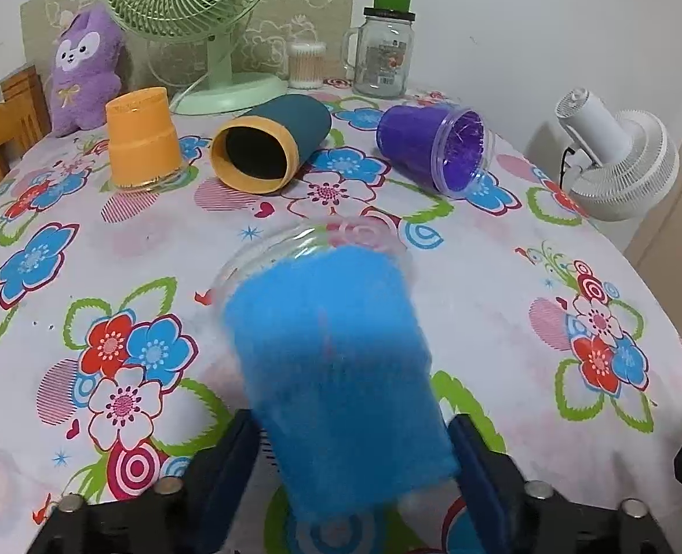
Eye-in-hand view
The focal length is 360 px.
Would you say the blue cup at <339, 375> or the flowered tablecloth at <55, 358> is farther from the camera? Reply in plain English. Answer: It's the flowered tablecloth.
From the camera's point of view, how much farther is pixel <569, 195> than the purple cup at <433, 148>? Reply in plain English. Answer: It's 15.7 inches deeper.
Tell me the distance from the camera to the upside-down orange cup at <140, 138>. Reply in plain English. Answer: About 9.3 inches.
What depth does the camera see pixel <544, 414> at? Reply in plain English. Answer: About 5.6 inches from the camera.
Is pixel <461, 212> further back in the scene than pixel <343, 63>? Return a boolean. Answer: false
